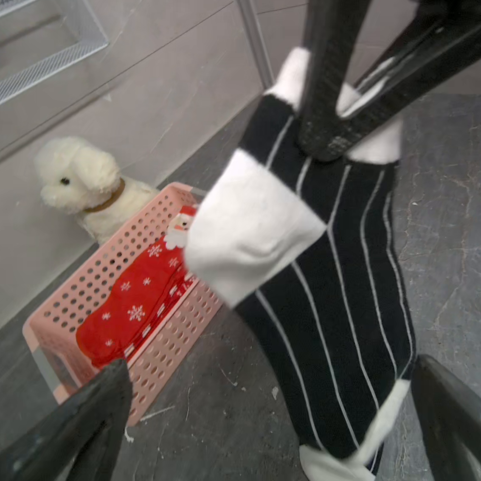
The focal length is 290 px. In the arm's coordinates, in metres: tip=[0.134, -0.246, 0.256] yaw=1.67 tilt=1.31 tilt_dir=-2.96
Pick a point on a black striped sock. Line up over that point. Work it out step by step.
Black striped sock: at (341, 258)
Going straight down, the gripper lands at: (292, 406)
Offset right in the image ≈ 0.030 m
Offset up in the image ≈ 0.038 m
Image right, in the arm's axes = (cos(yaw), sin(yaw)) = (cos(1.67), sin(1.67)) = (-0.099, 0.995)
Image up, in the arm's axes = (-sin(yaw), cos(yaw)) = (-0.995, -0.099)
Move = offset right × image right + offset up × image up = 0.030 × (-0.099, 0.995) + 0.038 × (-0.995, -0.099) = (-0.041, 0.026) m
New position = tip + move = (0.134, -0.246) + (-0.041, 0.026) = (0.093, -0.220) m
Distance to move = √((-0.041)² + 0.026²) = 0.049 m
Already lined up (within 0.02 m)? 0.049 ≥ 0.02, so no
